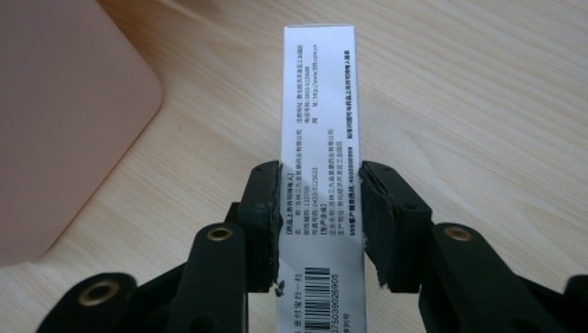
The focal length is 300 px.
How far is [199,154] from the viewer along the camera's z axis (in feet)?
0.673

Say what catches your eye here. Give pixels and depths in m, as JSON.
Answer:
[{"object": "narrow white-and-green printed carton", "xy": [319, 118], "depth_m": 0.096}]

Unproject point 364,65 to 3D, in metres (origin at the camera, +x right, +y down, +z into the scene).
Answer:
(0.051, -0.073, 0.218)

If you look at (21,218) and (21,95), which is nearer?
(21,95)

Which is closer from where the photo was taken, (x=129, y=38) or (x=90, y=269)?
(x=90, y=269)

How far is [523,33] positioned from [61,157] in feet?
1.032

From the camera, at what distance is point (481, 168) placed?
19.9 centimetres

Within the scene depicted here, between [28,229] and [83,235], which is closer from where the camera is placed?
[28,229]

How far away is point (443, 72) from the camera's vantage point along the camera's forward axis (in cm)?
21.6

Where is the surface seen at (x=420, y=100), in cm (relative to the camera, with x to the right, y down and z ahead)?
(8.9, -4.6, 21.1)

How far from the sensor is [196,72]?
0.721 ft

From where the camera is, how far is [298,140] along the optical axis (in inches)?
3.69

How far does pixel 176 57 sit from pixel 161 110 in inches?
1.68

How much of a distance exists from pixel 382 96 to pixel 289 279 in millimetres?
163

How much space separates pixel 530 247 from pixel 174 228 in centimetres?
22.4

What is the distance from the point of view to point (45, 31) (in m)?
0.118

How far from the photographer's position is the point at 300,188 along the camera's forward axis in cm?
9.0

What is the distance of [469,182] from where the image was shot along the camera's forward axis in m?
0.197
